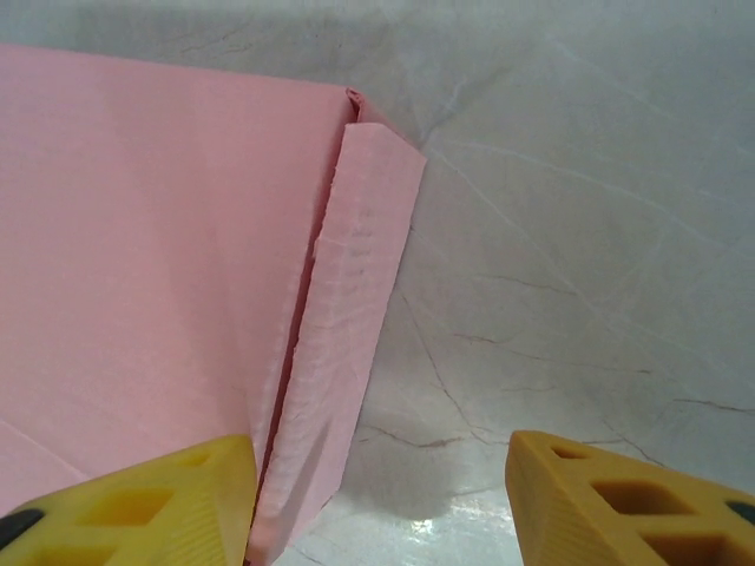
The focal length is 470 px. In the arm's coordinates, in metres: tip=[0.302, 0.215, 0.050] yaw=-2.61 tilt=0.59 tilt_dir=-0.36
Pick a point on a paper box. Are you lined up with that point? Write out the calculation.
Paper box: pixel (205, 223)
Where the gripper would land: (432, 408)
Error right in the image: about -0.037 m
Error up in the image: about 0.049 m
Image right, in the arm's axes = (cos(yaw), sin(yaw)) = (cos(-2.61), sin(-2.61)) = (-0.862, -0.507)
Image up, in the arm's axes = (-sin(yaw), cos(yaw)) = (0.507, -0.862)
Move = error right * image right + error up * image up = -0.037 * (-0.862, -0.507) + 0.049 * (0.507, -0.862) = (0.057, -0.023) m
Goal = tip + move = (0.302, 0.215) + (0.057, -0.023) = (0.359, 0.192) m
Distance to move = sqrt(0.057^2 + (-0.023)^2) = 0.061 m
Lined up (within 0.02 m)? 0.061 >= 0.02, so no
